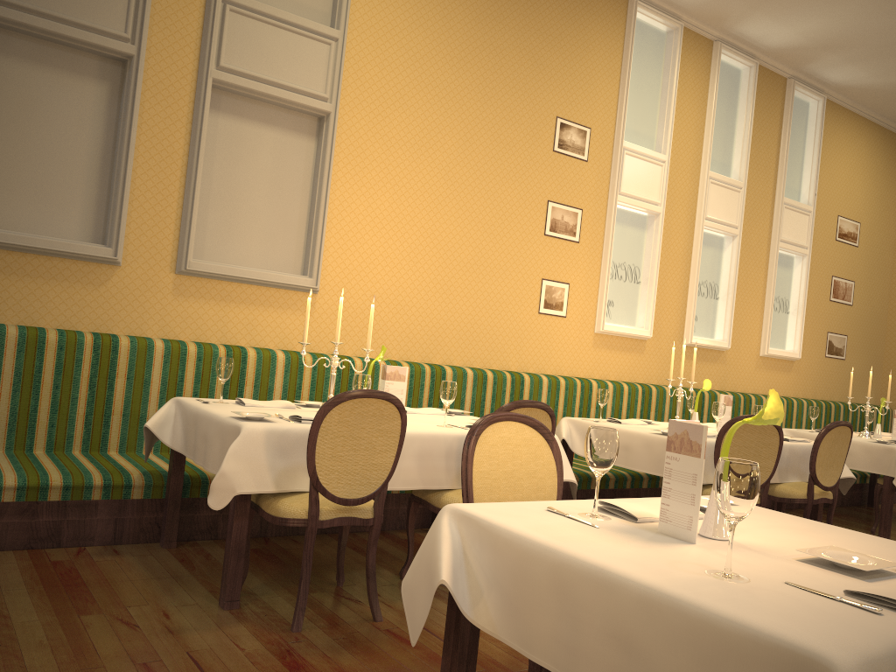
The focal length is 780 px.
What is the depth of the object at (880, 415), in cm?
717.8
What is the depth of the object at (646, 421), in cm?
575.7
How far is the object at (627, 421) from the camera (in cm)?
551.4
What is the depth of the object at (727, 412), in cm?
563.0
